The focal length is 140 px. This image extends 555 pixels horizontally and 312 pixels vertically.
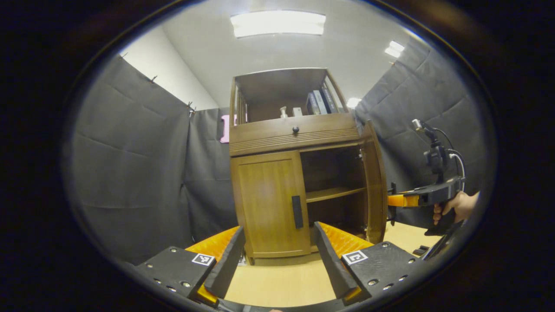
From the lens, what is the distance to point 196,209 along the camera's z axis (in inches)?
41.91

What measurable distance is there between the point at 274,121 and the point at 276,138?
100mm

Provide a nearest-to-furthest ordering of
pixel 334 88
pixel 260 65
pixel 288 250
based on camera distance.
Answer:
pixel 288 250, pixel 334 88, pixel 260 65

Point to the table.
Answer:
(277,285)

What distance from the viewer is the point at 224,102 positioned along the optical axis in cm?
285.9

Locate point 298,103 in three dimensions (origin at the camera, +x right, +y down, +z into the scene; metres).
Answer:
(0.192, -0.557, 1.128)

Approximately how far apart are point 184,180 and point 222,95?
2.441 meters

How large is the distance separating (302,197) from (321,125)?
384 mm

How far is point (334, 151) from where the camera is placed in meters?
0.700

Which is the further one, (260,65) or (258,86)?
(260,65)

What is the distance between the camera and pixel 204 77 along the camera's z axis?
2.069m

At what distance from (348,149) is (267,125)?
1.495 feet

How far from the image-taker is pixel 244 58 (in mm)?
1820

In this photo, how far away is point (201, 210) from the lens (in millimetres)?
1074

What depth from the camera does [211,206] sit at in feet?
3.635

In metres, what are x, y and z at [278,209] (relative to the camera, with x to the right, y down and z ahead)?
(0.006, 0.251, 0.562)

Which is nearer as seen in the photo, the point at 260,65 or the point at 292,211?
the point at 292,211

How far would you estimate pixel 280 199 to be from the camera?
22.41 inches
